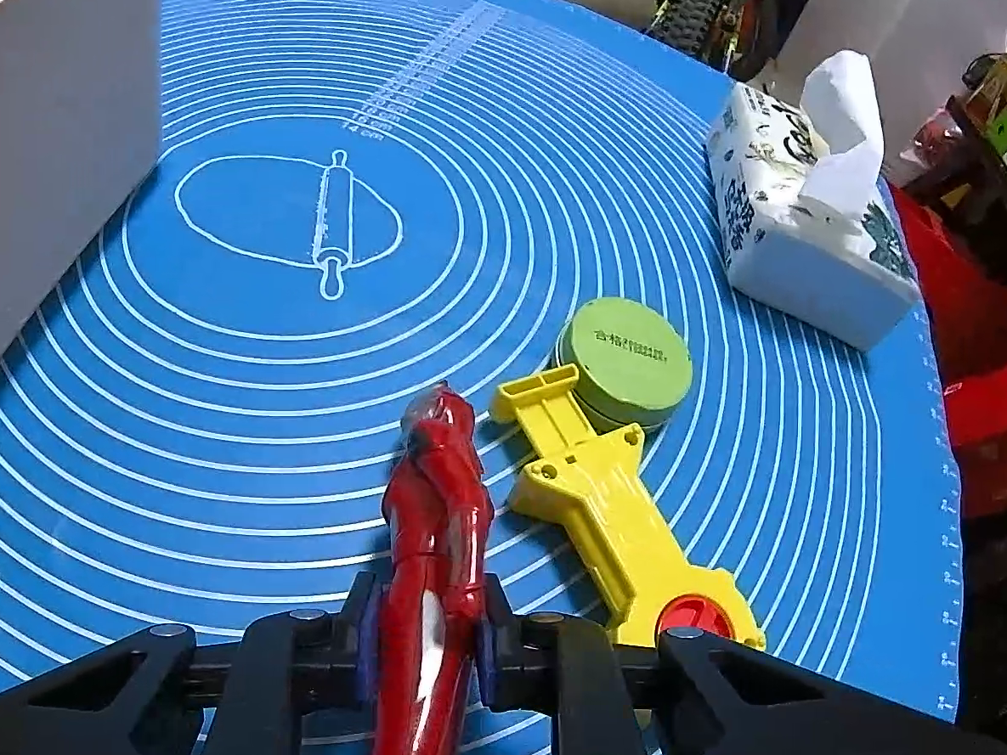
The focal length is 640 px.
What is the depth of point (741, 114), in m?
0.270
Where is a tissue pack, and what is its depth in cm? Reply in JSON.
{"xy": [807, 223], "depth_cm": 22.5}
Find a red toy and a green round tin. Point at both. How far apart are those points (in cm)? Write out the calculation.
Red toy: pixel (438, 521), depth ≈ 13.5 cm
Green round tin: pixel (629, 363), depth ≈ 20.6 cm
Gap across the image ≈ 7.9 cm
Depth gap = 20.6 - 13.5 = 7.1 cm
Distance = √(gap across the image² + depth gap²) = √(7.9² + 7.1²) = 10.6 cm
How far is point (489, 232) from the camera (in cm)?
25.1
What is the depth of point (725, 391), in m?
0.234
